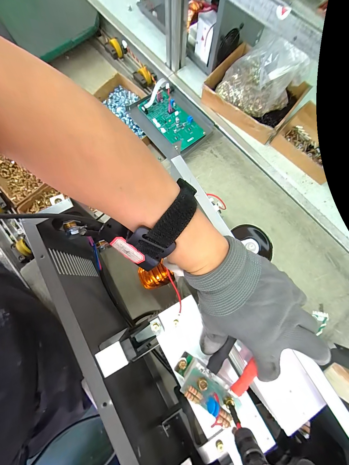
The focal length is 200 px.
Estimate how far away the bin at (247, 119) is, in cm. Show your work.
Endpoints: (214, 69), (288, 118)
Actual size ≈ 21.4 cm
Size in the image = √((288 - 214)² + (118 - 69)²) = 89 px
Distance from the camera = focal length · actual size / size in the image = 200 · 21.4 / 89 = 48.1 cm
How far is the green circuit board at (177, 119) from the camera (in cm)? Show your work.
Endpoints: (146, 98), (191, 146)
Actual size ≈ 17.6 cm
Size in the image = √((191 - 146)² + (146 - 98)²) = 66 px
Distance from the camera = focal length · actual size / size in the image = 200 · 17.6 / 66 = 53.3 cm
